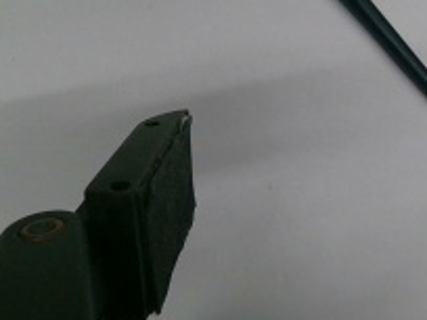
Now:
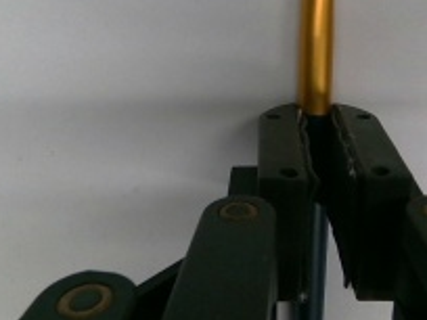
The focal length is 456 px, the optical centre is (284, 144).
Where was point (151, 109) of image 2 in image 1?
out of view
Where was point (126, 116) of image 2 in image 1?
out of view
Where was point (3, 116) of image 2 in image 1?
out of view
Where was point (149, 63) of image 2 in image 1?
out of view
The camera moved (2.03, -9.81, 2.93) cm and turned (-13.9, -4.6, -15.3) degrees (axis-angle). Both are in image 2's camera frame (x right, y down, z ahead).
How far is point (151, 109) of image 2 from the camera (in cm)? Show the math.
Same point in image 1: out of view, so can't triangulate
Estimated depth ~ 10.0 cm
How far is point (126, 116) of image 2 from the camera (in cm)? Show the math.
Same point in image 1: out of view, so can't triangulate
Estimated depth ~ 9.9 cm
